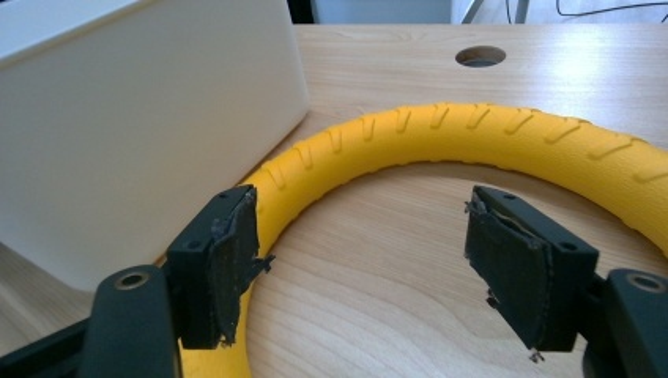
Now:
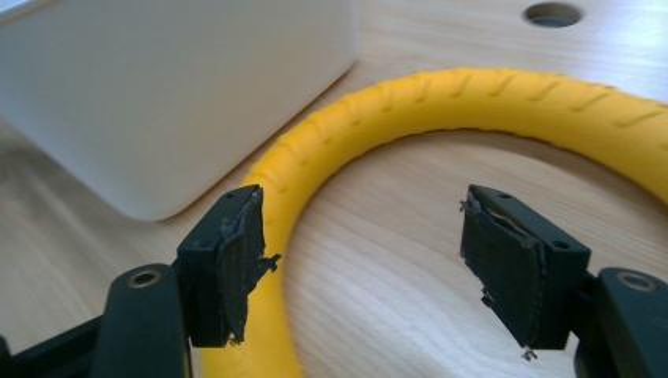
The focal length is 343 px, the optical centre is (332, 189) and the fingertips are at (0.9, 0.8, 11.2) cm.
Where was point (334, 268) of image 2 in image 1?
[301, 316]
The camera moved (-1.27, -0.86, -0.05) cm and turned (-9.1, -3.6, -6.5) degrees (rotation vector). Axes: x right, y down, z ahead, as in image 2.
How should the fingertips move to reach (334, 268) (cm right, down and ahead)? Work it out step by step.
Match in image 1: (301, 316)
Lens distortion: small
Without the rotation = (301, 316) rotated by (9.1, 3.6, 6.5) degrees = (313, 254)
Disparity in x = 313 - 334 = -21 px
Pixels from centre = 313 - 332 = -19 px
Depth = (focal length * move right - pixels from centre * move ahead) / disparity = (343 * (-1.27) - (-19) * (-0.05)) / (-21) = (-435.61 - 0.95) / (-21) = -436.56 / (-21) = 20.8 cm
Right of the camera = (x - centre x) * depth / focal length = (334 - 332) * 20.8 / 343 = 0.1 cm
Down from the camera = (y - centre y) * depth / focal length = (268 - 189) * 20.8 / 343 = 4.8 cm
From the fingertips = (right, down, depth) - fingertips = (0.1, 4.8, 20.8) - (0.9, 0.8, 11.2) = (-0.8, 4.0, 9.6) cm
Would the fingertips close on that exact spot? no
